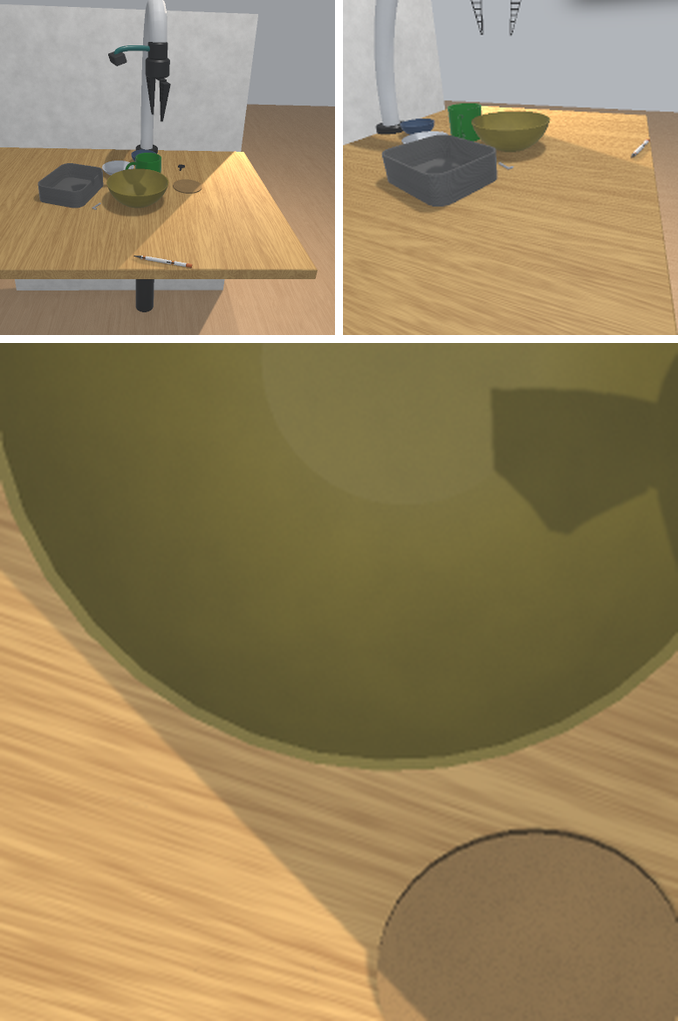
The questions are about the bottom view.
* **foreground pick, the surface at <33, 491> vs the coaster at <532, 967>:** surface at <33, 491>
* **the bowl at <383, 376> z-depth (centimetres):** 39.7
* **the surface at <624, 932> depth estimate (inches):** 17.5
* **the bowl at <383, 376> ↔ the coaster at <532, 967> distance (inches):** 7.3
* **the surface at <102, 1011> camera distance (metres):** 0.472
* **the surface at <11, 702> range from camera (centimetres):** 44.1
